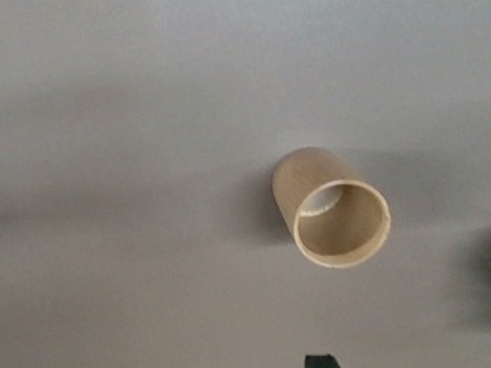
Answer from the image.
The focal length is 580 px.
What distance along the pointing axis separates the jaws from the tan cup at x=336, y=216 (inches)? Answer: 16.2in
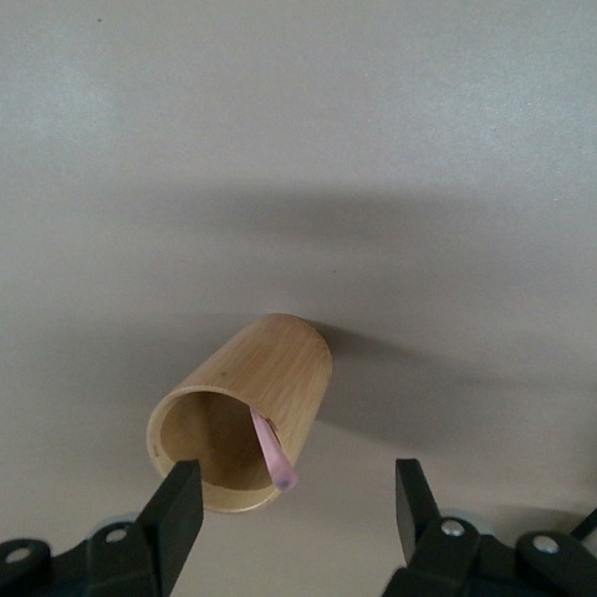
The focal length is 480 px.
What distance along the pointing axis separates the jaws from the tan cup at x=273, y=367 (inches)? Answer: 4.9in
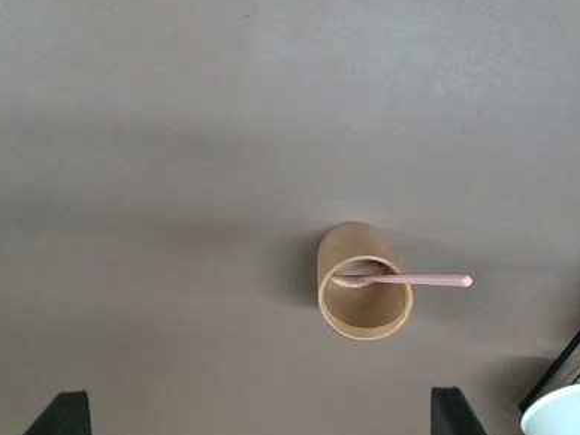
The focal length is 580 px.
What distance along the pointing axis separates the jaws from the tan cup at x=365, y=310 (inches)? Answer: 14.8in
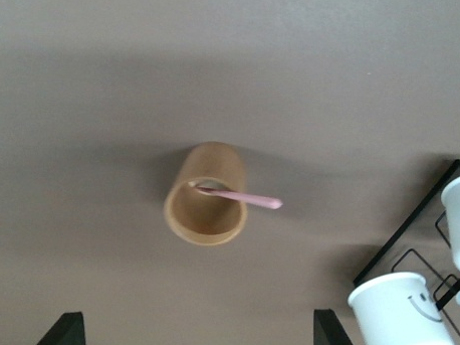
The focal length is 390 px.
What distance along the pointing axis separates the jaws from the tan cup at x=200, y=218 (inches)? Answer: 11.1in
